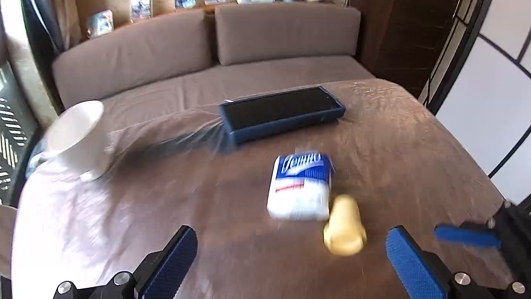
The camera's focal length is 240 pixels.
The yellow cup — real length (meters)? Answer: ~0.054 m
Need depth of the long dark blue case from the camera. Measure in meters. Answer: ~0.257 m
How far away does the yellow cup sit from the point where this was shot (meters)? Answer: ~0.181 m
